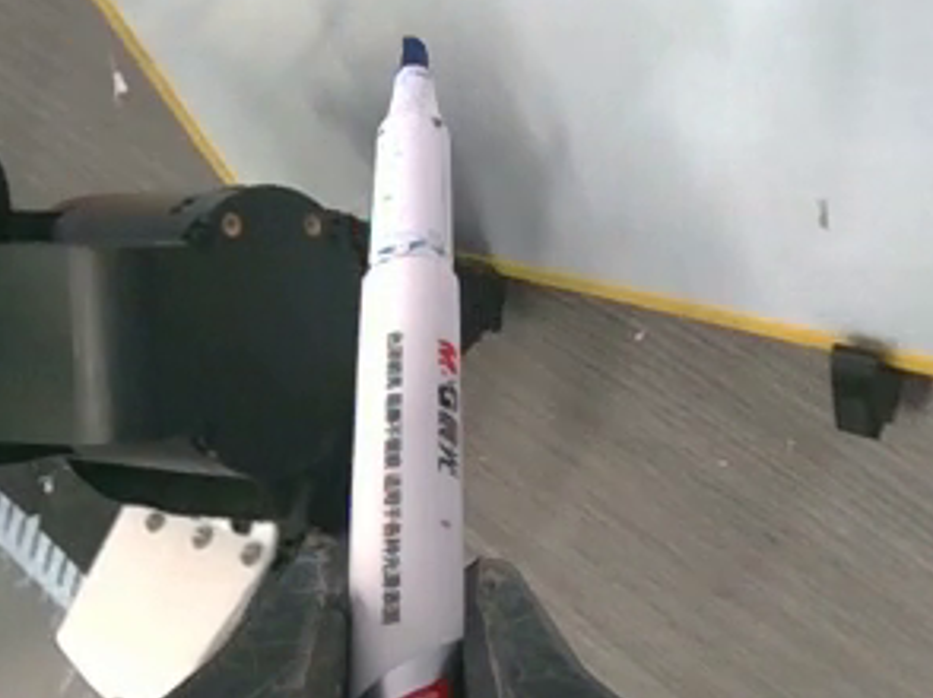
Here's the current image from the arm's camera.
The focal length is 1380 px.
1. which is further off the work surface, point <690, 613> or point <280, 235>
Point <280, 235>
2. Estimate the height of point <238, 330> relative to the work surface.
Approx. 22.1 cm
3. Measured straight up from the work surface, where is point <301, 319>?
Approx. 20.7 cm
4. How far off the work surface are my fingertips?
Approx. 28.6 cm
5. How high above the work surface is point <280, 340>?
Approx. 21.2 cm
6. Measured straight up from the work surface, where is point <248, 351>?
Approx. 21.9 cm
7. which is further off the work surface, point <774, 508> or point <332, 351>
Point <332, 351>
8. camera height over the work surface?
Approx. 40.2 cm
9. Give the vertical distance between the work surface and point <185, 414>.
Approx. 23.4 cm
